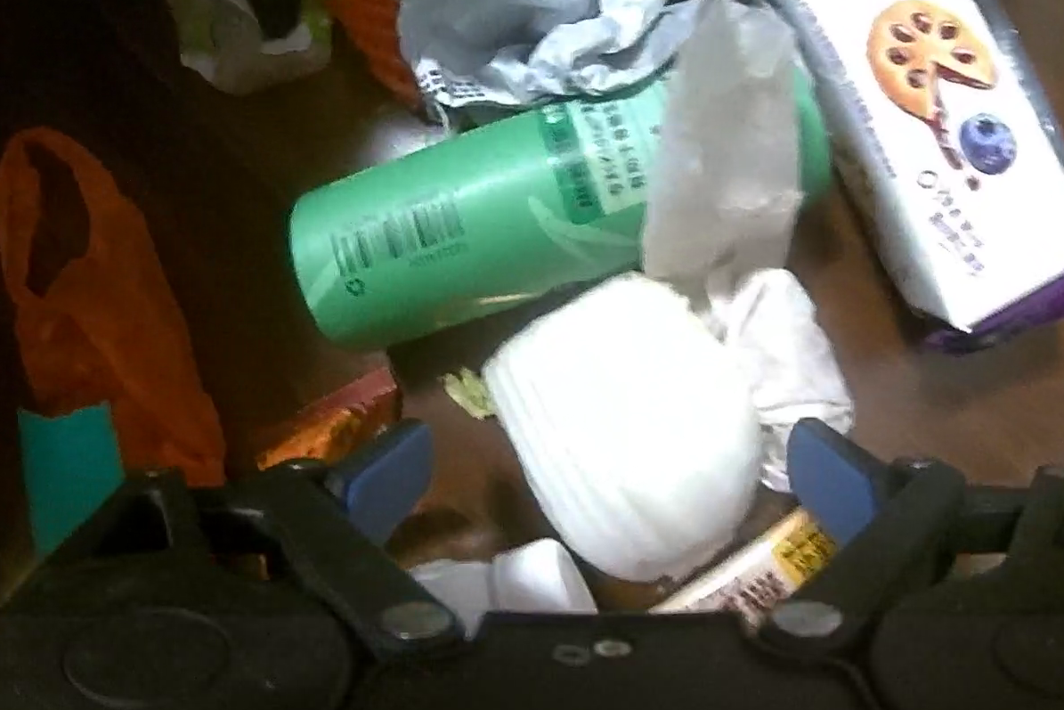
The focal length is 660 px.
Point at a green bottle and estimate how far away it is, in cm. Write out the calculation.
Pixel: (517, 208)
Edge pixels: (464, 133), (522, 303)
Apparent size = √((522 − 464)² + (303 − 133)²) = 180 px
True size ≈ 4.5 cm
Depth = focal length × true size ÷ apparent size = 660 × 4.5 ÷ 180 = 16.5 cm
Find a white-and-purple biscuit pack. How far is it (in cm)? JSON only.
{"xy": [952, 156], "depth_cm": 14.8}
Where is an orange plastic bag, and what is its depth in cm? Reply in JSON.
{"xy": [106, 333], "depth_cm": 17.4}
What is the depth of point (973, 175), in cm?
14.7
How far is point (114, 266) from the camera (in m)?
0.187
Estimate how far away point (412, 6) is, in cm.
16.4
